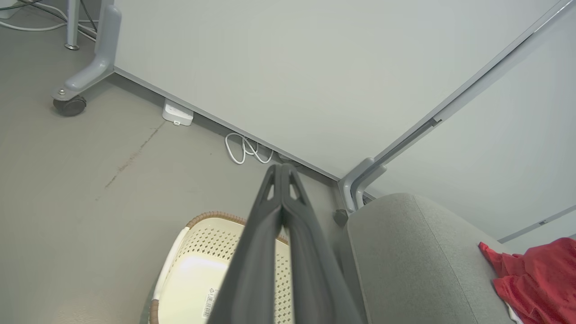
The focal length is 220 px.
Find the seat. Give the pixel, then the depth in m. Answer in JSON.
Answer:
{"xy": [414, 261], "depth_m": 0.485}

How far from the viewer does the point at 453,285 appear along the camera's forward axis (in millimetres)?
419

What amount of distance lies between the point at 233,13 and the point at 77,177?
0.542 meters

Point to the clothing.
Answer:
(535,281)

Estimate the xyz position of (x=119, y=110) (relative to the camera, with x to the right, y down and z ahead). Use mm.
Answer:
(-513, -139, 647)

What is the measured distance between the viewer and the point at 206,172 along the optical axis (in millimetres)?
685

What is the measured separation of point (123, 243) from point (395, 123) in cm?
85.9

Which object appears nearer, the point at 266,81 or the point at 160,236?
the point at 160,236

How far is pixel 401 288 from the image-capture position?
0.478 metres

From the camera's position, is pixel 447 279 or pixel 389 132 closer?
pixel 447 279

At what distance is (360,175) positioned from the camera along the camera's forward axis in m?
0.967

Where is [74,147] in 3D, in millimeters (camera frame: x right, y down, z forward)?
(-517, -19, 506)

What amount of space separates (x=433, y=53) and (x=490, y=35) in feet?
0.519

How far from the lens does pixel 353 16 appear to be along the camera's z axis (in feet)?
1.862

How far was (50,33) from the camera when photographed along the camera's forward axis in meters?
0.686

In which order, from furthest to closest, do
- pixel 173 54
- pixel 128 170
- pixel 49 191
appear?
1. pixel 173 54
2. pixel 128 170
3. pixel 49 191

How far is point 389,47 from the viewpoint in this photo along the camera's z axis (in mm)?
617

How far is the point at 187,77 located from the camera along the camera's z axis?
2.200ft

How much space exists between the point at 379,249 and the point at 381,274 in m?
0.060
